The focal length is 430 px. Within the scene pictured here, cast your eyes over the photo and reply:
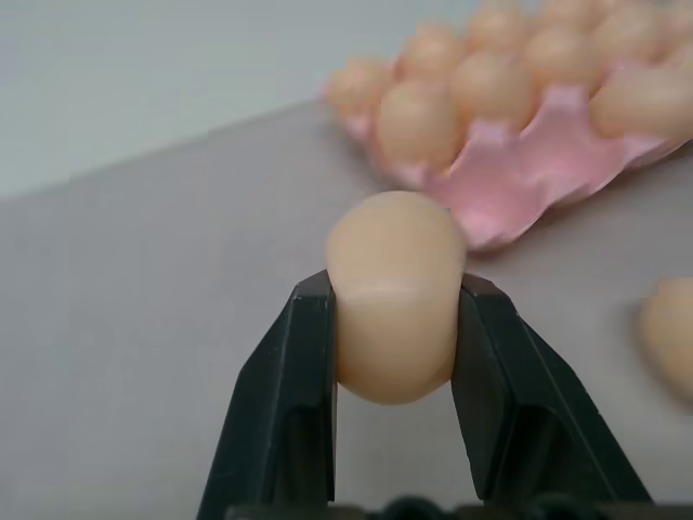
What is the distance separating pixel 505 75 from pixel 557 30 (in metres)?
0.046

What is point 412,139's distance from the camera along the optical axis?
190mm

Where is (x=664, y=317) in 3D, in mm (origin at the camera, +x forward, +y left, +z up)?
(134, -101, -18)

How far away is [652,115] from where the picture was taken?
18.1cm

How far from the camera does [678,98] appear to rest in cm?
17.9

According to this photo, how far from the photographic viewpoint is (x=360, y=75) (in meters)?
0.213

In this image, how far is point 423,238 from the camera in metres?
0.090

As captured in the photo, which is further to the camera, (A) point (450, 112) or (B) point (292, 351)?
(A) point (450, 112)

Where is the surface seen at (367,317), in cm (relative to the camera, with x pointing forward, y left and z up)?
(8.2, -0.4, -1.1)

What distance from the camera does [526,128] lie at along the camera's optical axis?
0.203 m

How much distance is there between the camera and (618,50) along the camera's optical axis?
0.737 feet

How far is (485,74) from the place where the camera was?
0.198 meters

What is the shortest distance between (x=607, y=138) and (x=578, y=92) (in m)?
0.027

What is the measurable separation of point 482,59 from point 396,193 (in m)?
0.136

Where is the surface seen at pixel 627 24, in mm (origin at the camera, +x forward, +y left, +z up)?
(227, -151, 127)

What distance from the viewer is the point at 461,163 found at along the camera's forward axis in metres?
0.193

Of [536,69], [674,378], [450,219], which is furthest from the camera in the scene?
[536,69]

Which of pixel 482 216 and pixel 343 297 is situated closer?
pixel 343 297

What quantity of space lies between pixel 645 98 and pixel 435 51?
0.103 meters

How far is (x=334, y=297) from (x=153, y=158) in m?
0.210

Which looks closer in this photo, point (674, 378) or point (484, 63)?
point (674, 378)

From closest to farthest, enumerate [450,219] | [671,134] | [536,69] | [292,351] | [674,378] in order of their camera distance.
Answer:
1. [292,351]
2. [450,219]
3. [674,378]
4. [671,134]
5. [536,69]

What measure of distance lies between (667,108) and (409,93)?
0.359ft
